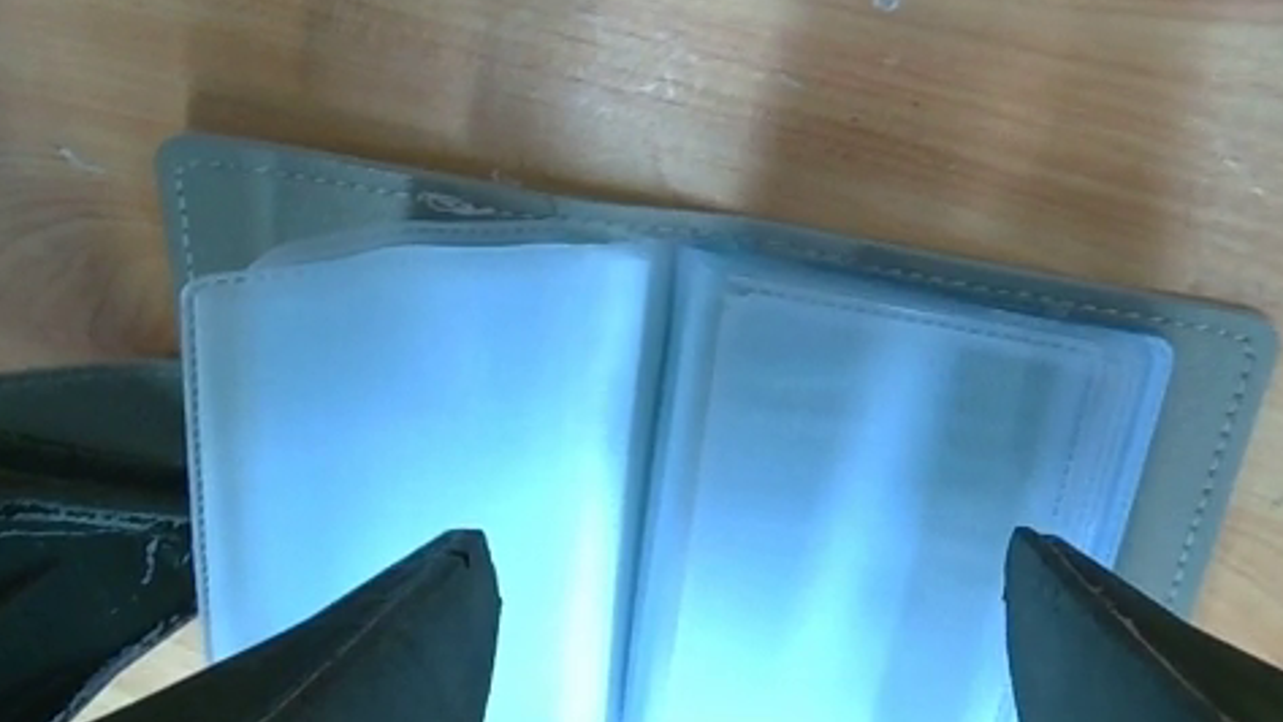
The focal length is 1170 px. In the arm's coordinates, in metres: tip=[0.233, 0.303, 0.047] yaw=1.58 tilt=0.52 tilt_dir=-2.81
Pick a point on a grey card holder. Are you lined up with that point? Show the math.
Grey card holder: pixel (267, 204)
Going straight down, the gripper lands at: (732, 501)
Offset right in the image ~ -0.070 m
Offset up in the image ~ 0.040 m
Image right, in the arm's axes = (cos(yaw), sin(yaw)) = (cos(1.58), sin(1.58)) = (-0.009, 1.000)
Image up, in the arm's axes = (-sin(yaw), cos(yaw)) = (-1.000, -0.009)
Move = offset right * image right + offset up * image up = -0.070 * (-0.009, 1.000) + 0.040 * (-1.000, -0.009) = (-0.039, -0.070) m
Goal = tip + move = (0.233, 0.303) + (-0.039, -0.070) = (0.194, 0.233) m
Length of the move = sqrt((-0.039)**2 + (-0.070)**2) = 0.080 m
Lined up (within 0.02 m)? 0.080 >= 0.02, so no
